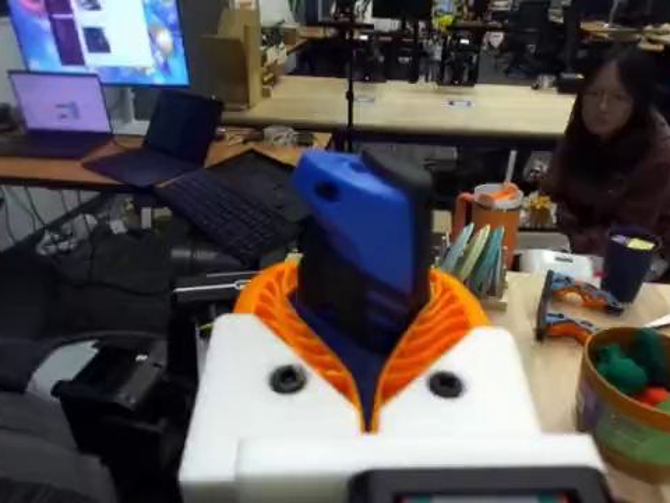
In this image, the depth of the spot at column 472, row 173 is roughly three hundred thirteen centimetres.
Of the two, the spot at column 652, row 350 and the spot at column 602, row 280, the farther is the spot at column 602, row 280.
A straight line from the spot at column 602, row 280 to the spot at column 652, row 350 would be twenty-eight centimetres long.
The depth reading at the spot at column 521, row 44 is four hundred sixty-two centimetres.
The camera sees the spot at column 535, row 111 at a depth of two hundred seventy centimetres.
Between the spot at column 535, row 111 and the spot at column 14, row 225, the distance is three hundred one centimetres.
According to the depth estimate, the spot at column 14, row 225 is three hundred three centimetres from the camera.
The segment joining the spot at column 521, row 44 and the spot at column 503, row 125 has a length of two hundred seventy centimetres.
